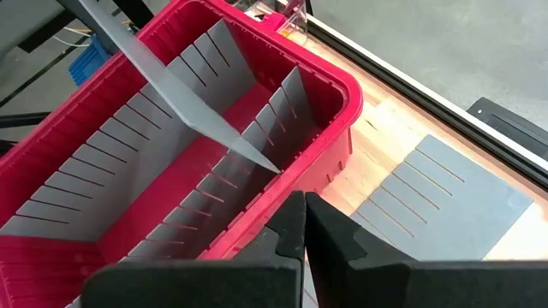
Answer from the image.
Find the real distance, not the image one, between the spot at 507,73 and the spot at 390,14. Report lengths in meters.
approx. 0.70 m
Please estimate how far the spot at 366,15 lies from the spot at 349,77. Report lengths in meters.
approx. 1.58 m
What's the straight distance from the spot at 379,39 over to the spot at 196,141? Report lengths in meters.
approx. 1.38 m
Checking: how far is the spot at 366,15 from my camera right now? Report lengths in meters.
approx. 1.68 m
